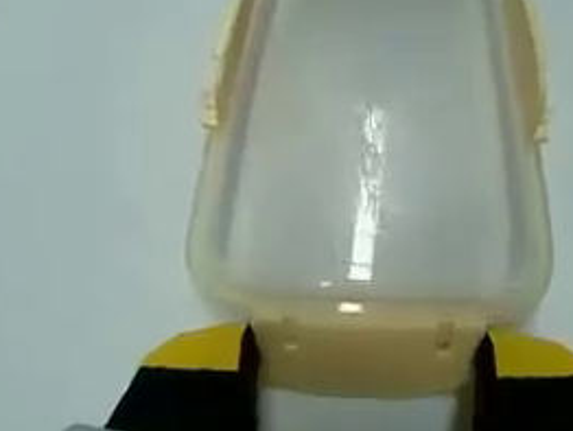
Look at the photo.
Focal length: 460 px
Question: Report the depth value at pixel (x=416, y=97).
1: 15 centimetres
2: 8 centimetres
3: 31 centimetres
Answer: 1

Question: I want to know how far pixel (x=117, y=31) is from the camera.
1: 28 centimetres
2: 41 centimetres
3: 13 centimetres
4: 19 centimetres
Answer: 4

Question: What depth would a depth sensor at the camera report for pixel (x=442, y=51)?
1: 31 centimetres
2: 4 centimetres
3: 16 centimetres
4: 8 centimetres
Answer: 3

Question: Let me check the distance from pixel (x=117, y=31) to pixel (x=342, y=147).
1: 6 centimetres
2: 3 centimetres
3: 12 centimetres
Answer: 3

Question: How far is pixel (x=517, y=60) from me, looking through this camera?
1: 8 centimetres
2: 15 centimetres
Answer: 2

